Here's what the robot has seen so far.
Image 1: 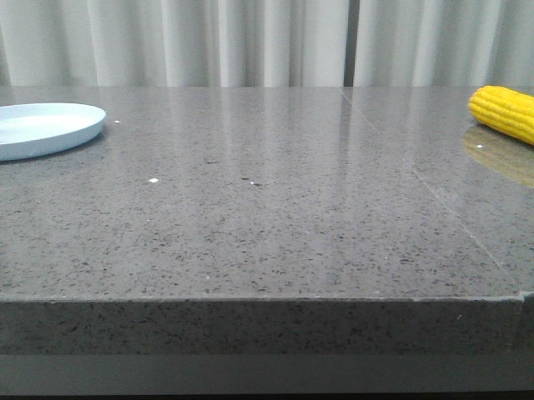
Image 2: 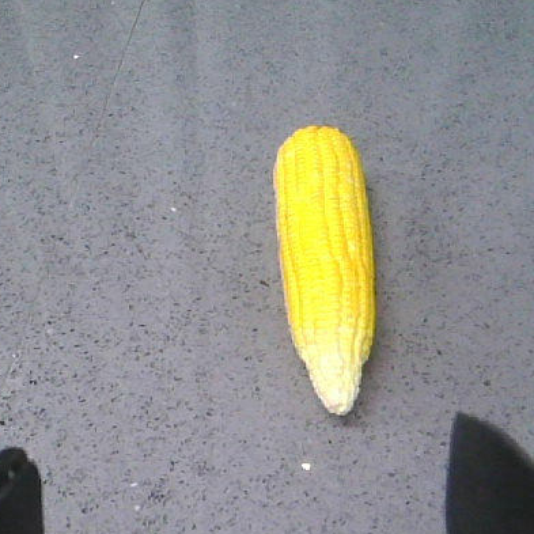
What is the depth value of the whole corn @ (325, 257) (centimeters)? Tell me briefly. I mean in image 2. Somewhere near 32.6 cm.
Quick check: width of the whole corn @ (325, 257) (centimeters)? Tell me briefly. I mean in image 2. About 4.6 cm, judging by the image.
